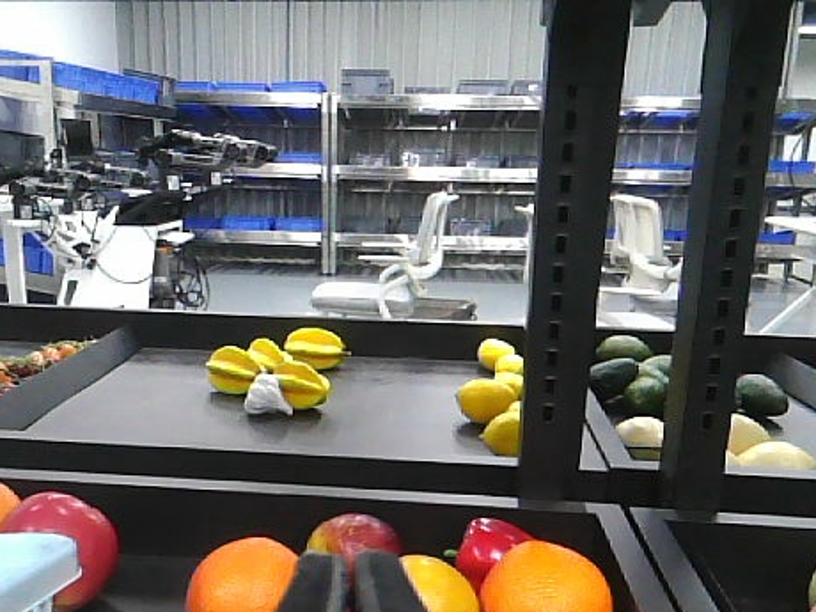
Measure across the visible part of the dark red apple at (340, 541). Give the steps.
True size ≈ 6.9 cm
Opposite edges: (312, 549), (392, 528)
Size in pixels = √((392 − 312)² + (549 − 528)²) = 83 px
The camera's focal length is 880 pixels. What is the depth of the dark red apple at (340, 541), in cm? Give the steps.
Distance from the camera = focal length × true size / size in pixels = 880 × 6.9 / 83 = 73.2 cm
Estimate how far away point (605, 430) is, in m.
0.96
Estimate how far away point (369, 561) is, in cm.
11.4
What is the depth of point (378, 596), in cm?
10.2
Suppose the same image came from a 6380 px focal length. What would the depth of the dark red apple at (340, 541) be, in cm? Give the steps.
Distance from the camera = focal length × true size / size in pixels = 6380 × 6.9 / 83 = 530.4 cm
